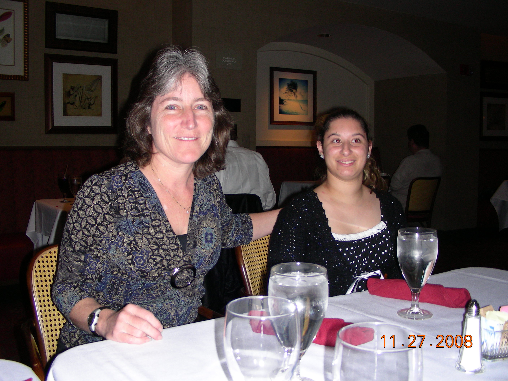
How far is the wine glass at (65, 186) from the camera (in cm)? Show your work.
Edge pixels: (61, 176), (66, 201)
True span ≈ 16.2 cm
Apparent span = √((66 - 61)² + (201 - 176)²) = 25 px
Focal length ≈ 560 px
Distance from the camera = focal length · true span / apparent span = 560 · 16.2 / 25 = 362.9 cm
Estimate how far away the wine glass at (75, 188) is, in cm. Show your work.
Edge pixels: (74, 175), (74, 198)
True span ≈ 13.3 cm
Apparent span = 198 - 175 = 23 px
Distance from the camera = focal length · true span / apparent span = 560 · 13.3 / 23 = 323.8 cm
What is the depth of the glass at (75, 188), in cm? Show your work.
Edge pixels: (74, 175), (74, 198)
True span ≈ 13.4 cm
Apparent span = 198 - 175 = 23 px
Distance from the camera = focal length · true span / apparent span = 560 · 13.4 / 23 = 326.3 cm
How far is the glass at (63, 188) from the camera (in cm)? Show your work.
Edge pixels: (61, 176), (66, 201)
True span ≈ 16.2 cm
Apparent span = √((66 - 61)² + (201 - 176)²) = 25 px
Distance from the camera = focal length · true span / apparent span = 560 · 16.2 / 25 = 362.9 cm
